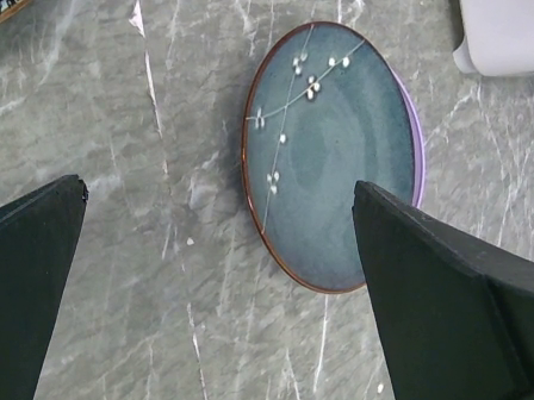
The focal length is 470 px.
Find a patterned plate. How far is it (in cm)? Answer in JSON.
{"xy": [327, 122], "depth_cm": 38.8}
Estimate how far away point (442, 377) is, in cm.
8.4
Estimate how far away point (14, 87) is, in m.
0.278
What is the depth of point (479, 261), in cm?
8.3
